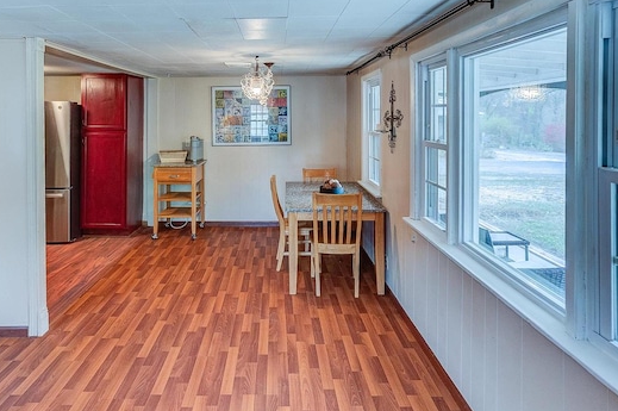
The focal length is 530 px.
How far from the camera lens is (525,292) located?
2155 mm

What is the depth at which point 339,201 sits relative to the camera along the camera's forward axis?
14.3 feet

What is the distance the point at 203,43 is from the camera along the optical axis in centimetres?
417

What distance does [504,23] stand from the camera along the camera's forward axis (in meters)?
2.28

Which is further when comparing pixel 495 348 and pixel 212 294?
pixel 212 294

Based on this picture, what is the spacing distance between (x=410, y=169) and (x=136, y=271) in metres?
3.04

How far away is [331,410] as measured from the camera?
105 inches

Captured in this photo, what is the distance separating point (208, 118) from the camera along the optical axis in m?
7.54

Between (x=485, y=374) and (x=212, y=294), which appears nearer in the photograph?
(x=485, y=374)

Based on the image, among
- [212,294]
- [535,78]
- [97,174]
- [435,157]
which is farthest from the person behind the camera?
[97,174]

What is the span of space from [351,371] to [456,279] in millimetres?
833

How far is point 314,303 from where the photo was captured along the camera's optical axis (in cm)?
438

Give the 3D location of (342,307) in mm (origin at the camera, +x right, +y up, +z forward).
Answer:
(268, -828, 4263)

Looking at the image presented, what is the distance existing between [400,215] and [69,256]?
3817mm

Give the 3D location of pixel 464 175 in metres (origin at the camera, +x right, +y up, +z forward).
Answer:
(0.88, 0.17, 3.01)

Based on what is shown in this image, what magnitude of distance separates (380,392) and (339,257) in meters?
3.12

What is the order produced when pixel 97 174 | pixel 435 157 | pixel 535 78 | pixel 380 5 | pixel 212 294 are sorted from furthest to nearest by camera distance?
pixel 97 174 → pixel 212 294 → pixel 435 157 → pixel 380 5 → pixel 535 78

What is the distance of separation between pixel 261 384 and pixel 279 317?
1.09 meters

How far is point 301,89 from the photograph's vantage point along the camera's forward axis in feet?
24.7

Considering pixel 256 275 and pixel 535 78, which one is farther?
pixel 256 275

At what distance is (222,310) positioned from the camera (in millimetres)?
4194

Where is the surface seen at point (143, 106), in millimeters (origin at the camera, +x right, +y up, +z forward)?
(-2314, 1381, 7271)

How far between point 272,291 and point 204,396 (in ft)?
6.34
